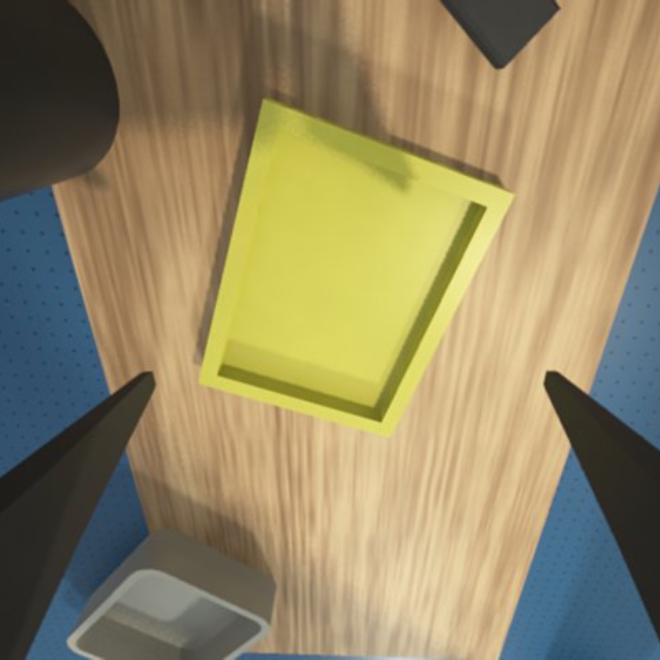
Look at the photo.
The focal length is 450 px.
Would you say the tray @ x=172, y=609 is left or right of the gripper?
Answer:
Left.
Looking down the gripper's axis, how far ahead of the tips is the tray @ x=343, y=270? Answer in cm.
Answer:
Estimated 8.0 centimeters.
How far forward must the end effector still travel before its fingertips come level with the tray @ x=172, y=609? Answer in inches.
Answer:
Close to 3.2 inches.
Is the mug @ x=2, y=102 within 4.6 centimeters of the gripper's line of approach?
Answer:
no
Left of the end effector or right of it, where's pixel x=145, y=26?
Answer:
Left, judging by the image.
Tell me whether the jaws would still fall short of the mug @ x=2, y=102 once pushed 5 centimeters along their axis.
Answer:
no
